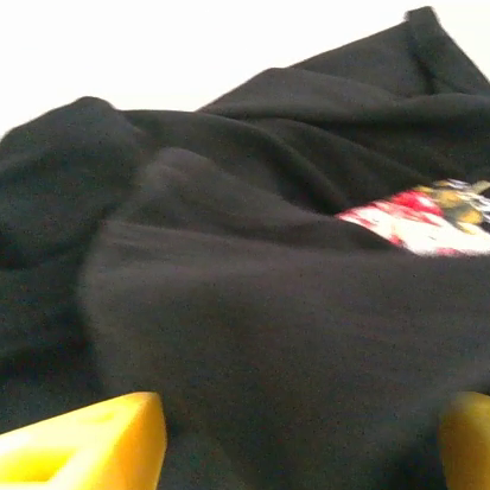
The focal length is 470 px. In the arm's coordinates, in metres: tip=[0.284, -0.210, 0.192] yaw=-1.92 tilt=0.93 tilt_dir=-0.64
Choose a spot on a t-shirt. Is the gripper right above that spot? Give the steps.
T-shirt: pixel (320, 185)
Going straight down, the gripper lands at: (300, 417)
Gap right in the image ≈ 0.071 m
Gap up in the image ≈ 0.147 m
Image right, in the arm's axes = (cos(yaw), sin(yaw)) = (cos(-1.92), sin(-1.92)) = (-0.342, -0.940)
Image up, in the arm's axes = (-sin(yaw), cos(yaw)) = (0.940, -0.342)
Move = gap right × image right + gap up × image up = 0.071 × (-0.342, -0.940) + 0.147 × (0.940, -0.342) = (0.114, -0.117) m
Target = tip + move = (0.284, -0.210) + (0.114, -0.117) = (0.398, -0.327) m
Distance to move = √(0.114² + (-0.117)²) = 0.163 m
Lined up (within 0.02 m)? 0.163 ≥ 0.02, so no
